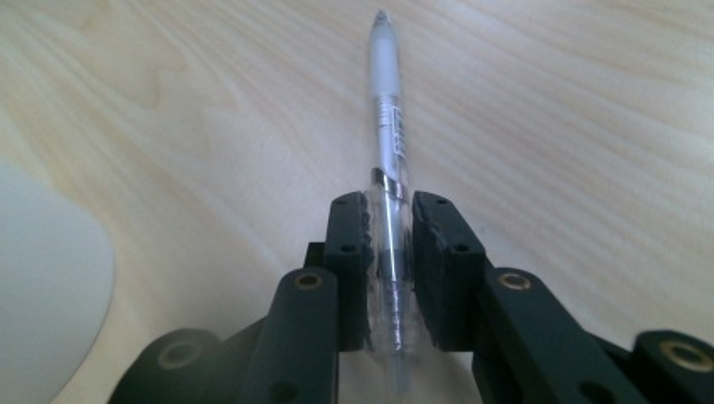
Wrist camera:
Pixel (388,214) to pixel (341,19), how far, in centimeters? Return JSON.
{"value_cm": 11.7}
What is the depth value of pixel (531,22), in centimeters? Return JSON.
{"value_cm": 15.7}
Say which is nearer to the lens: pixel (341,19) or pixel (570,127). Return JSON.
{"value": "pixel (570,127)"}
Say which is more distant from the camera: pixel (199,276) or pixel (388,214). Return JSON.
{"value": "pixel (199,276)"}
